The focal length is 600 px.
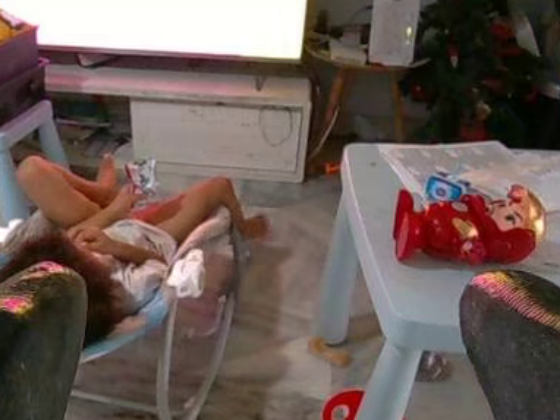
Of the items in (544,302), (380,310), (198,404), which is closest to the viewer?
(544,302)

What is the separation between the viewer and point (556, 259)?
0.819 m

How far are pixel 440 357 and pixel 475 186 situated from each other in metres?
0.528

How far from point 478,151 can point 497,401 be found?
1085 mm

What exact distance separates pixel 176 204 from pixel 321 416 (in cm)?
53.1

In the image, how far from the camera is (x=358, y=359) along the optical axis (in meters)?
1.269

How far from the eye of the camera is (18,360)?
0.223ft

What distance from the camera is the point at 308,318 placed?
1.372 metres

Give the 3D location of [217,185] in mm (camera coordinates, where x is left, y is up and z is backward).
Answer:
(144, 56, -1355)

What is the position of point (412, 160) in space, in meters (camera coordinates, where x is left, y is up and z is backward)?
(-0.227, 0.085, -1.070)

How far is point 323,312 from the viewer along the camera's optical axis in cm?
127.4

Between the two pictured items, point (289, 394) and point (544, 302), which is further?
point (289, 394)

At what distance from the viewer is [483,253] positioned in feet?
2.519

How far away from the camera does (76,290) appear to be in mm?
96

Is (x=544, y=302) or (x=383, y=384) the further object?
(x=383, y=384)

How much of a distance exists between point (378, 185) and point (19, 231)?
25.86 inches

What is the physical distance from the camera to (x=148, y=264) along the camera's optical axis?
104.4 cm

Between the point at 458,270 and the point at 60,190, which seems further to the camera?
the point at 60,190

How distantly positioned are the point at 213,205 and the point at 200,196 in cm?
3.6

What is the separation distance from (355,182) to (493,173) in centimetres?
22.6

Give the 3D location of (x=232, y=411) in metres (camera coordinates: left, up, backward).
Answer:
(0.092, -0.389, -1.114)

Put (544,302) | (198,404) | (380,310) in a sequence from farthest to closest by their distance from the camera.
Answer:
(198,404)
(380,310)
(544,302)

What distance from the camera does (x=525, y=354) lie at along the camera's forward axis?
83 millimetres
